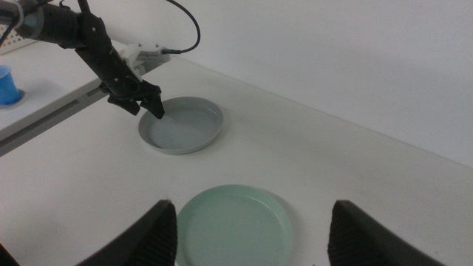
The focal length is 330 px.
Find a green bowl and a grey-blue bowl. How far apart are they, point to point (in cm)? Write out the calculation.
Green bowl: pixel (236, 221), depth ≈ 53.6 cm
Grey-blue bowl: pixel (181, 126), depth ≈ 73.5 cm
Offset across the image ≈ 19.6 cm
Depth offset = 73.5 − 53.6 = 19.9 cm
Straight-line distance = √(offset across the image² + depth offset²) = √(19.6² + 19.9²) = 27.9 cm
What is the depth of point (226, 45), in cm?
82.1
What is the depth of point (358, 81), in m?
0.65
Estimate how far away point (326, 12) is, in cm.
61.0
